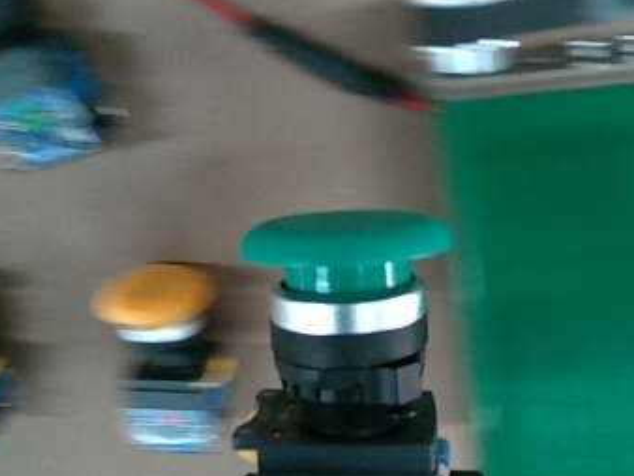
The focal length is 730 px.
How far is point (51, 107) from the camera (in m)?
0.248
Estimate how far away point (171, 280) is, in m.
0.292
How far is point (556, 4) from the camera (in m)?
0.196
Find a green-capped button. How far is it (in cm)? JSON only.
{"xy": [329, 250], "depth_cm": 12.9}
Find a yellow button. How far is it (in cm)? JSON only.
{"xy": [162, 295], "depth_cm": 28.5}
